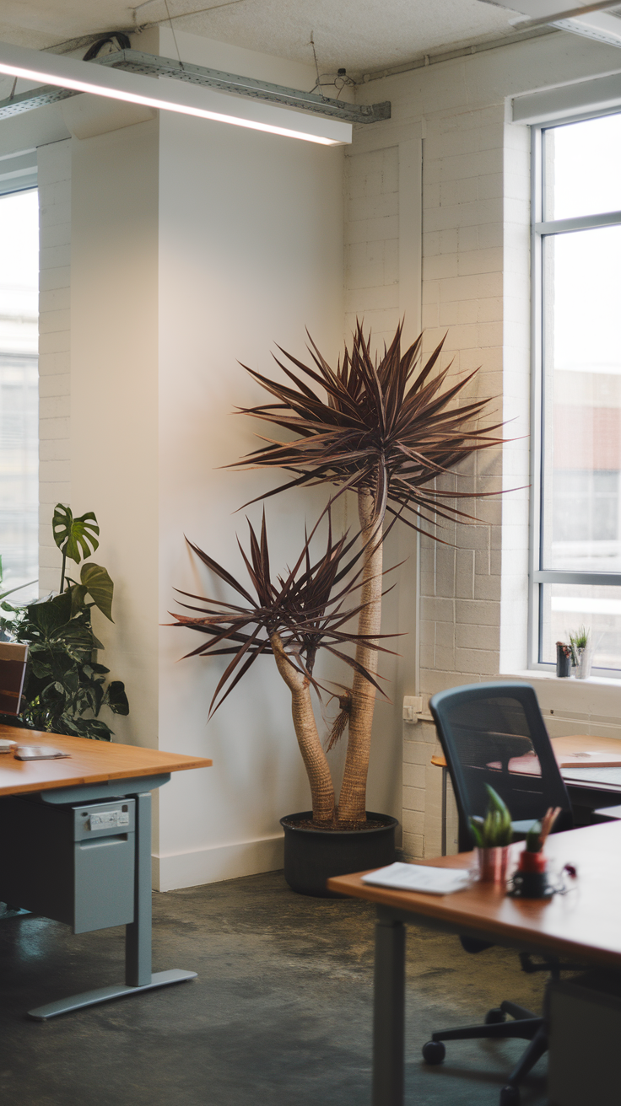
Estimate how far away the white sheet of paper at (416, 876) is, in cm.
248.2
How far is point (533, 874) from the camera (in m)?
2.383
